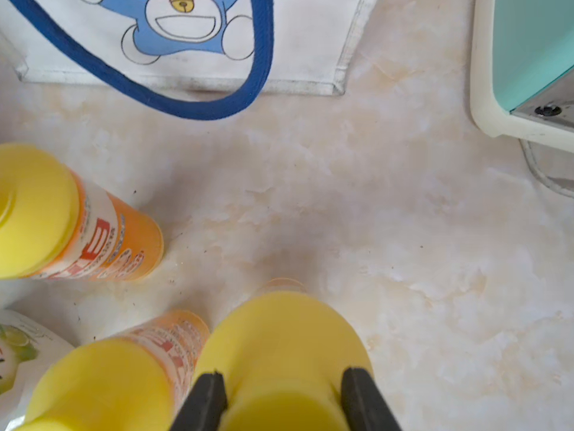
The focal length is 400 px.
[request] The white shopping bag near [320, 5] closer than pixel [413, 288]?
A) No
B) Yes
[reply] B) Yes
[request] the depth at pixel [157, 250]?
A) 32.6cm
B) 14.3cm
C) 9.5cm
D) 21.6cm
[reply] A) 32.6cm
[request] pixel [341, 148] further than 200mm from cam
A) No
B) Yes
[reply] B) Yes
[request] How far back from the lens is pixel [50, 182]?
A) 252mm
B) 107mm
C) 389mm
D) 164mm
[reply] D) 164mm
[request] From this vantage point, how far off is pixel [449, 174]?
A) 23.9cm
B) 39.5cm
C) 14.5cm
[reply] B) 39.5cm
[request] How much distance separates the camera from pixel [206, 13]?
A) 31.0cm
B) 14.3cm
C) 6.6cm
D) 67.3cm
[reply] A) 31.0cm
